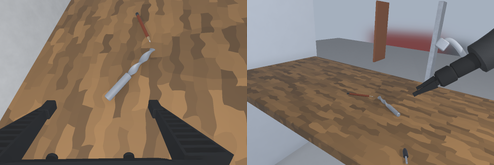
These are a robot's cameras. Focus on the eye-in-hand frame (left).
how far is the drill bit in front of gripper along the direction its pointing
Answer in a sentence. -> The approach depth from the fingertips to the drill bit is about 93 mm.
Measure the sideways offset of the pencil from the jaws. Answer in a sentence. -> Seen from the wrist camera, the pencil is offset from the fingertips by 74 mm right.
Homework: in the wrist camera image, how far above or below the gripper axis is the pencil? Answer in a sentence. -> Seen from the wrist camera, the pencil sits off the gripper axis vertically, at 71 mm up.
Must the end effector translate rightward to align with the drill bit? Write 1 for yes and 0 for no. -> 1
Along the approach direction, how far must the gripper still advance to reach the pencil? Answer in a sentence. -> Along the gripper's pointing direction, the pencil lies ahead of the fingertips by 183 mm.
